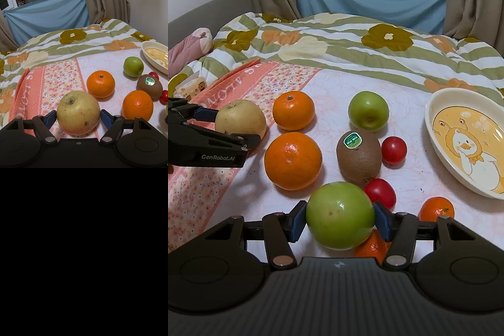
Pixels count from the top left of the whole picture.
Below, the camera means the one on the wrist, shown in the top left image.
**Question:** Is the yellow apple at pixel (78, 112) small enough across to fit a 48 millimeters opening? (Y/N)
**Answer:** N

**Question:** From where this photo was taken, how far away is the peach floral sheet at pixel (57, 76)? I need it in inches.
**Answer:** Around 11 inches

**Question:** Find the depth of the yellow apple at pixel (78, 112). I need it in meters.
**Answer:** Around 0.12 meters

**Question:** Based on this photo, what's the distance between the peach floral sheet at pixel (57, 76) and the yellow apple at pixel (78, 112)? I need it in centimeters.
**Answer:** Around 17 centimeters

